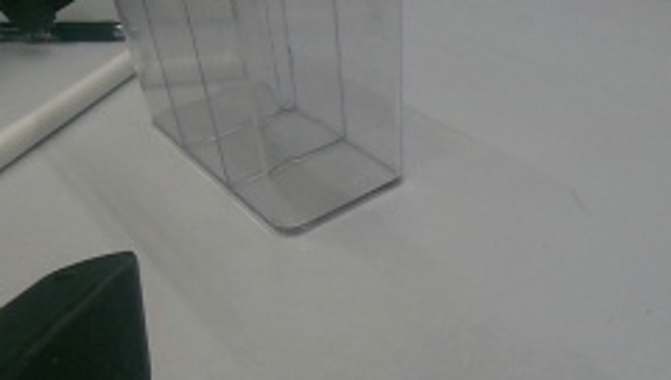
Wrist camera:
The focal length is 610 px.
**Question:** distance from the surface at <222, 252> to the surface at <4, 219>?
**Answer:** Roughly 9.5 cm.

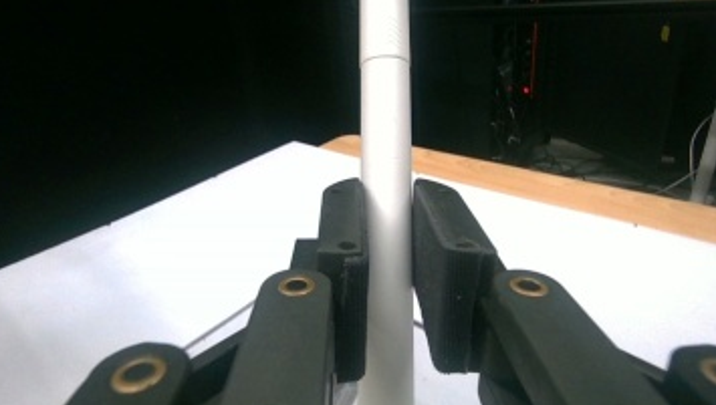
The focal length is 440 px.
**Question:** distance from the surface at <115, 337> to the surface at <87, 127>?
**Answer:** Roughly 72.9 cm.

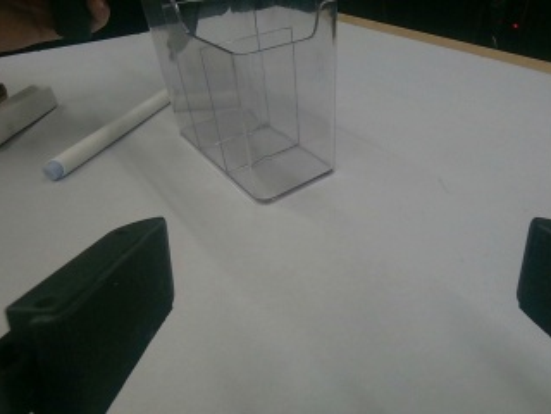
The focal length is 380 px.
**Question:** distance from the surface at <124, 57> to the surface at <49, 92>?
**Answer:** Roughly 13.8 cm.

